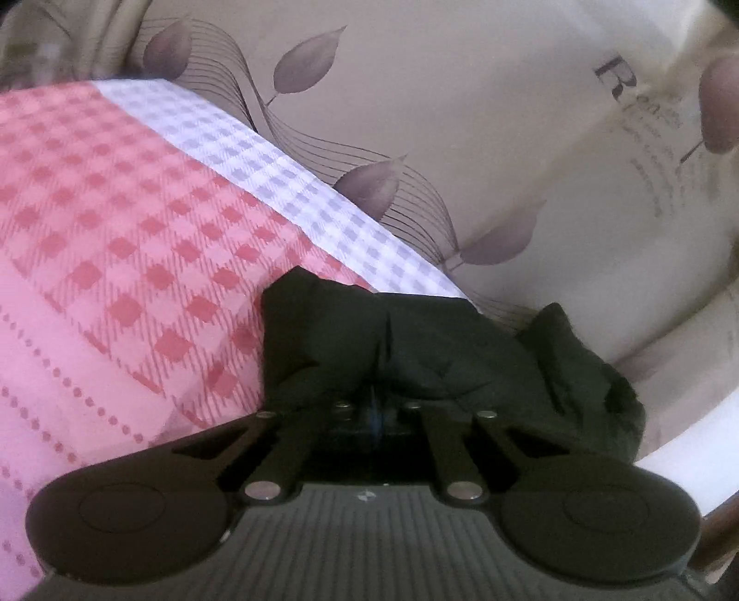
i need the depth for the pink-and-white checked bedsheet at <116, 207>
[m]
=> 0.140 m.
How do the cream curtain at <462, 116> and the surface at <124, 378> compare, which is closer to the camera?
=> The surface at <124, 378>.
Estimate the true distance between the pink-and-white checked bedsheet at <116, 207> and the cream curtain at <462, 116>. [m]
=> 0.280 m.
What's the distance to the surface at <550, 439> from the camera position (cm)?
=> 7.7 cm.
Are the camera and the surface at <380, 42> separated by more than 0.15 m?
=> Yes.
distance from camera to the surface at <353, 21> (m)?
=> 0.240 m.
